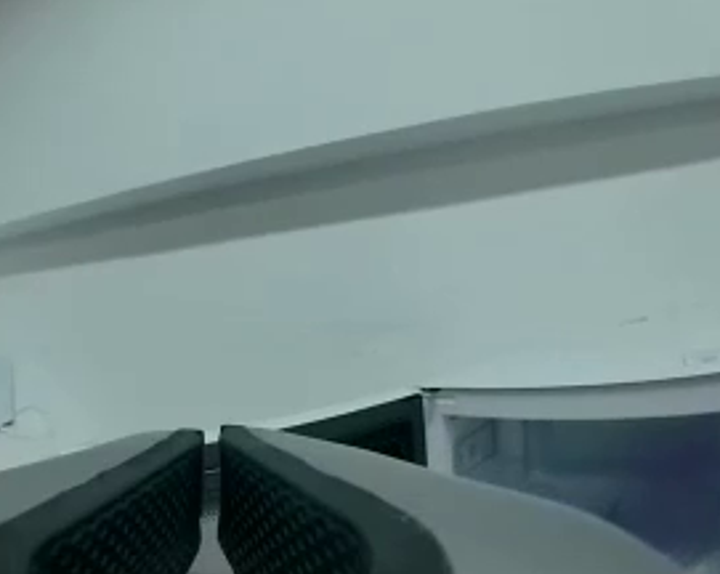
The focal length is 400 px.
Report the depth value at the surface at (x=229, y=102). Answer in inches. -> 36.3
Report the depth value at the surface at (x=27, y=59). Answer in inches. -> 40.0
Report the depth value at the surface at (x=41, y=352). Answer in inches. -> 43.2
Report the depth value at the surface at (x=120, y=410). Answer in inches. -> 41.7
